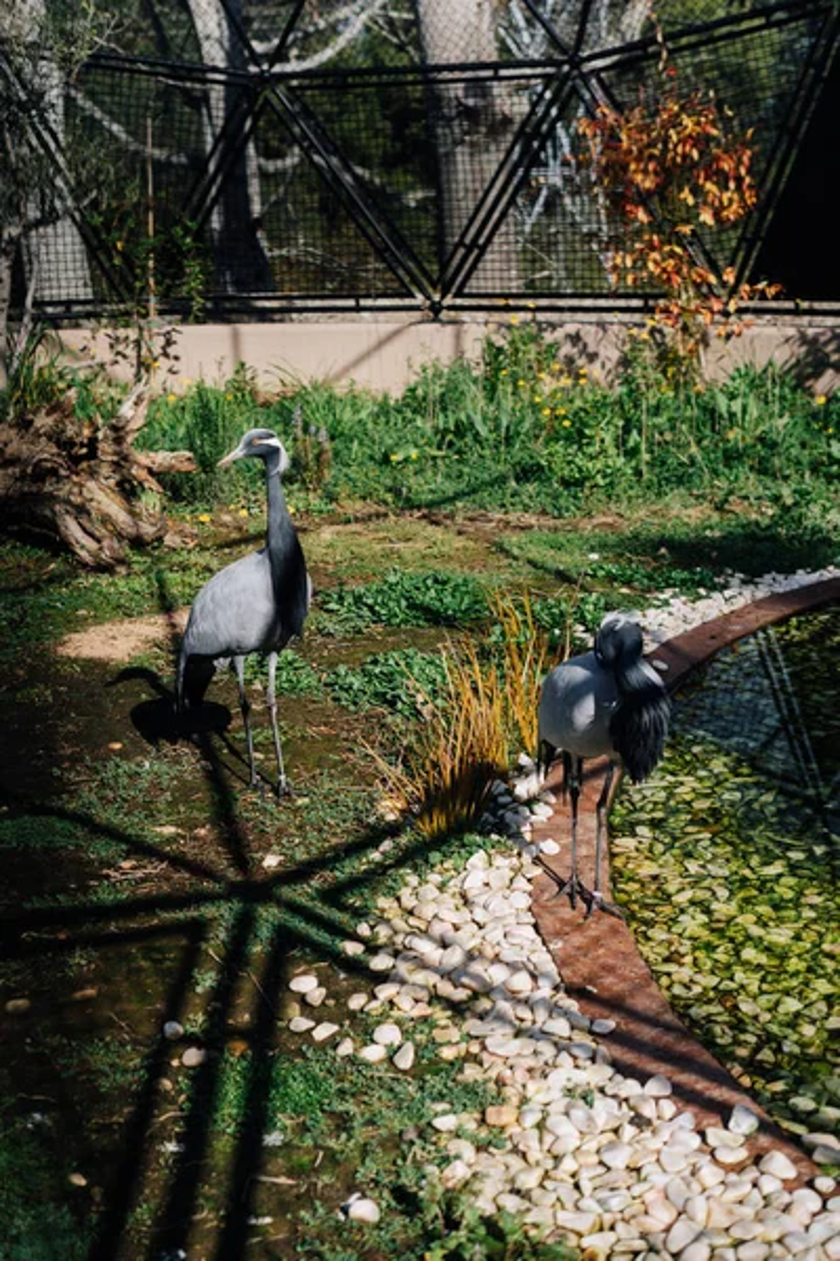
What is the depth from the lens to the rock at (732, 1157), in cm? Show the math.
Edge pixels: (712, 1155), (748, 1156)
Physical size across the line of sight ≈ 7.8 cm
Size in the image = √((748 − 712)² + (1156 − 1155)²) = 36 px
Focal length ≈ 1340 px
Distance = focal length × physical size ÷ size in the image = 1340 × 7.8 ÷ 36 = 290.3 cm
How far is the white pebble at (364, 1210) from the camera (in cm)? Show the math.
Edge pixels: (342, 1209), (380, 1209)
Physical size across the line of sight ≈ 8.0 cm
Size in the image = 380 − 342 = 38 px
Distance = focal length × physical size ÷ size in the image = 1340 × 8.0 ÷ 38 = 282.1 cm
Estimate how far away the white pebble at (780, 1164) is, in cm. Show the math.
Edge pixels: (760, 1159), (797, 1174)
Physical size across the line of sight ≈ 8.7 cm
Size in the image = √((797 − 760)² + (1174 − 1159)²) = 40 px
Distance = focal length × physical size ÷ size in the image = 1340 × 8.7 ÷ 40 = 291.4 cm
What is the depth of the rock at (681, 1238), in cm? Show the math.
Edge pixels: (694, 1222), (667, 1250)
Physical size across the line of sight ≈ 8.1 cm
Size in the image = √((694 − 667)² + (1250 − 1222)²) = 39 px
Distance = focal length × physical size ÷ size in the image = 1340 × 8.1 ÷ 39 = 278.3 cm
